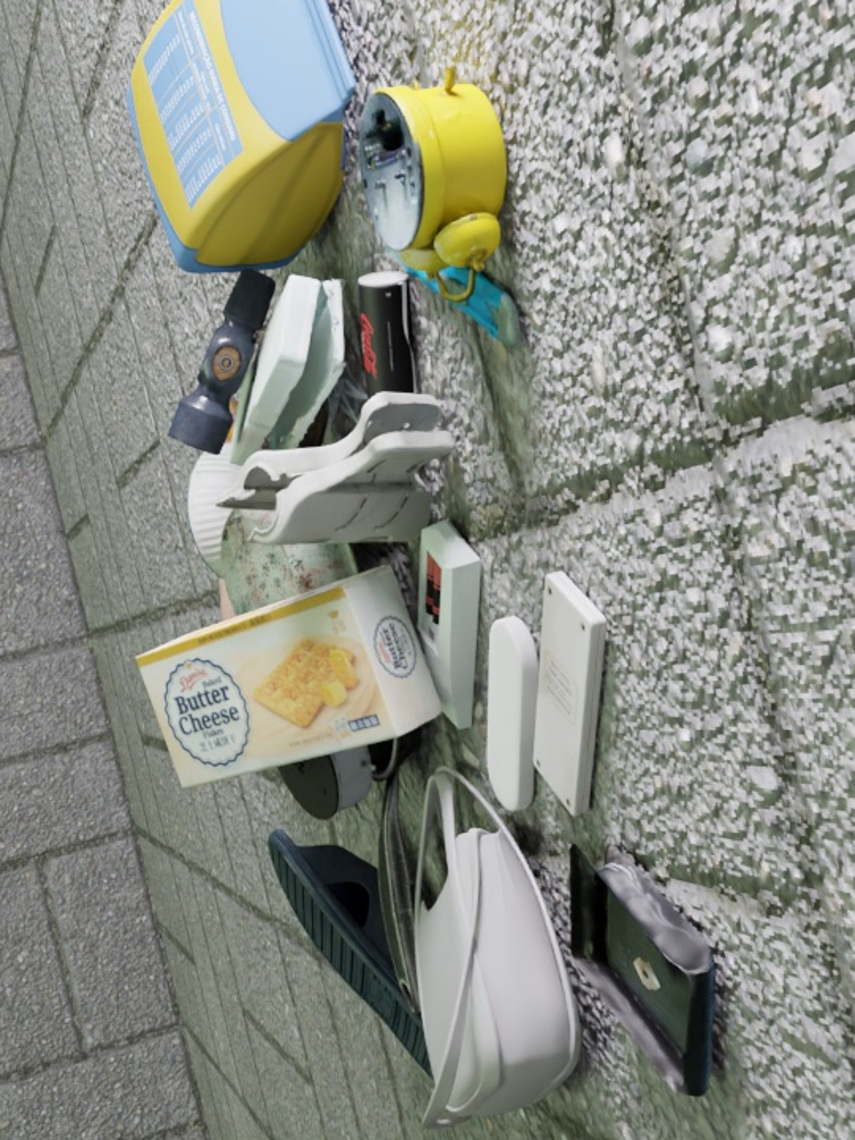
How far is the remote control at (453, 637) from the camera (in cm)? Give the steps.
Edge pixels: (449, 522), (449, 720)
Physical size parallel to the image plane ≈ 12.8 cm
Size in the image = 720 − 522 = 198 px
Focal length ≈ 1450 px
Depth = focal length × physical size ÷ size in the image = 1450 × 12.8 ÷ 198 = 93.7 cm
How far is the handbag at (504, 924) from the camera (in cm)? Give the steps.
Edge pixels: (447, 766), (473, 1119)
Physical size parallel to the image plane ≈ 23.5 cm
Size in the image = √((473 − 447)² + (1119 − 766)²) = 354 px
Depth = focal length × physical size ÷ size in the image = 1450 × 23.5 ÷ 354 = 96.3 cm
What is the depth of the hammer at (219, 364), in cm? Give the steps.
Edge pixels: (269, 276), (191, 447)
Physical size parallel to the image plane ≈ 14.9 cm
Size in the image = √((269 − 191)² + (447 − 276)²) = 188 px
Depth = focal length × physical size ÷ size in the image = 1450 × 14.9 ÷ 188 = 114.9 cm
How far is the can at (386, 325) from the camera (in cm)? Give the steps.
Edge pixels: (379, 271), (389, 392)
Physical size parallel to the image plane ≈ 7.6 cm
Size in the image = √((389 − 379)² + (392 − 271)²) = 121 px
Depth = focal length × physical size ÷ size in the image = 1450 × 7.6 ÷ 121 = 91.1 cm
